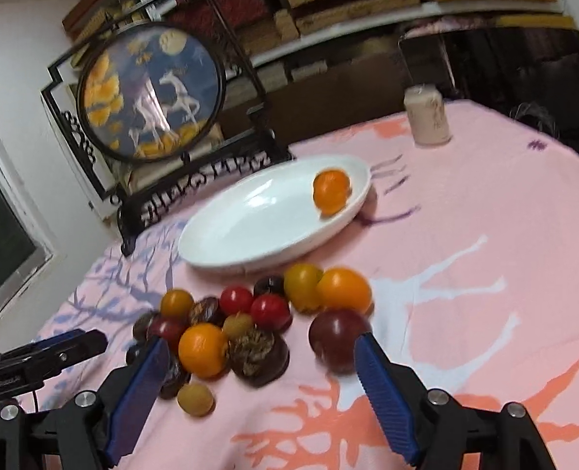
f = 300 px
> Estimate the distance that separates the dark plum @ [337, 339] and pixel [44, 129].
roughly 164.1 cm
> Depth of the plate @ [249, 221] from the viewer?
roughly 40.9 cm
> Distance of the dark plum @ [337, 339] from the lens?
roughly 16.2 cm
